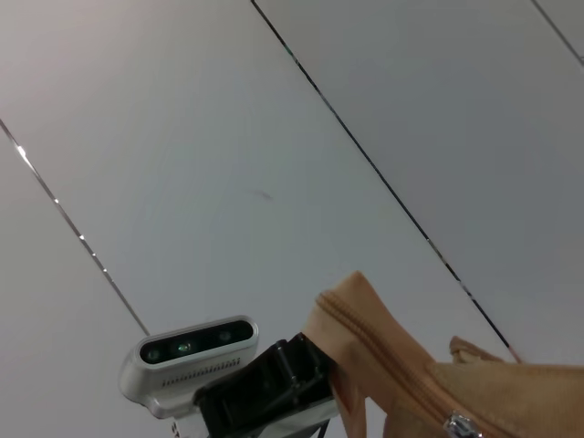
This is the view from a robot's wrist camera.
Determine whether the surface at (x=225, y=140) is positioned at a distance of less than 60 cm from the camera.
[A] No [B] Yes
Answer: [A] No
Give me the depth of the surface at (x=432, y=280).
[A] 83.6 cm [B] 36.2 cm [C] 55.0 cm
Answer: [A] 83.6 cm
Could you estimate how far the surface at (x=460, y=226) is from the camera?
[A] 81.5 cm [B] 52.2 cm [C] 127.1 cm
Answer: [A] 81.5 cm
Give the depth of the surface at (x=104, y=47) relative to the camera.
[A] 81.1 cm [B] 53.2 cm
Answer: [A] 81.1 cm
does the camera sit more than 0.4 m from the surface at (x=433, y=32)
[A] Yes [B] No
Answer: [A] Yes
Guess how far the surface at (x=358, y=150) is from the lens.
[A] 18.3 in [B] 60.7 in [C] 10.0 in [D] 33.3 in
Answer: [D] 33.3 in
